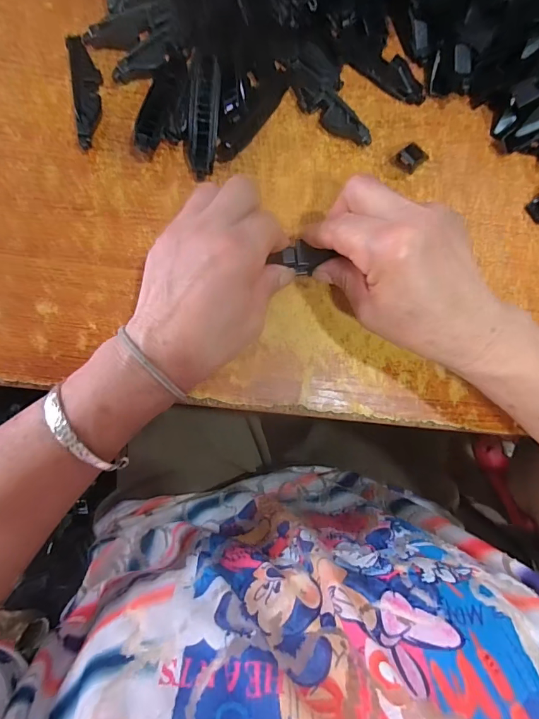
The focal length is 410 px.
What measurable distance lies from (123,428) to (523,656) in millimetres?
214

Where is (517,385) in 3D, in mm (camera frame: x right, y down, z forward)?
(140, 15, 235)

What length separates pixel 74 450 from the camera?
0.223 meters

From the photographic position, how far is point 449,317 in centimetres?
23.0

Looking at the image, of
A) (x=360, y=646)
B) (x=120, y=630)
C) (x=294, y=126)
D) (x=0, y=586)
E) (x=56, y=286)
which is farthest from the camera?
(x=294, y=126)

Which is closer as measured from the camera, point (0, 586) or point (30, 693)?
point (30, 693)

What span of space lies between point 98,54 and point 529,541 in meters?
0.734

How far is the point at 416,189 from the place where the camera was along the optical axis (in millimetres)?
327

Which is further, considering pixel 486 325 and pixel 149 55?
pixel 149 55

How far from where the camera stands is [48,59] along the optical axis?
0.310 m

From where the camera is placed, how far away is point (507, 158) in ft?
1.103

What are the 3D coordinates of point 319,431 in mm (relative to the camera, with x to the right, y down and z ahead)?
(61, 87, 500)

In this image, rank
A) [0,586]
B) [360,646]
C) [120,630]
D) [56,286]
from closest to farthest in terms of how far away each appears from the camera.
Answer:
[360,646], [120,630], [0,586], [56,286]

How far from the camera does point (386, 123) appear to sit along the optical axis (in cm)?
33.2

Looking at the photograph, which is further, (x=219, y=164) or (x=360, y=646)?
(x=219, y=164)

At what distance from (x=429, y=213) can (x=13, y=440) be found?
0.855 ft

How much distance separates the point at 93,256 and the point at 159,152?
93 millimetres

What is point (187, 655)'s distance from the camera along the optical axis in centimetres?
18.9

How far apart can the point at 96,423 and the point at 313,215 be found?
0.696ft

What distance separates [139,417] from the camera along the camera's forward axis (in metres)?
0.237

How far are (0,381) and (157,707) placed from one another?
212mm

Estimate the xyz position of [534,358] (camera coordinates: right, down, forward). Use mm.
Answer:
(147, -1, 230)

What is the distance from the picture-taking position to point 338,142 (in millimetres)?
325
